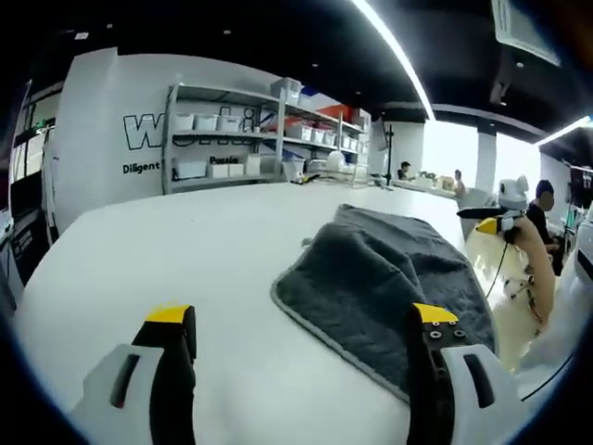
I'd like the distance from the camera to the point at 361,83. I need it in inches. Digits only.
133.6
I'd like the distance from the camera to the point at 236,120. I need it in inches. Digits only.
87.7
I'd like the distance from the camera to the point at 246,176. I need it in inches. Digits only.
99.7
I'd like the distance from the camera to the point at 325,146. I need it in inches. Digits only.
135.4
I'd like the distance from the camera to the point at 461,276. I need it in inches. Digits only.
10.1
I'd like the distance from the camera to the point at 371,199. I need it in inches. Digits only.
37.6
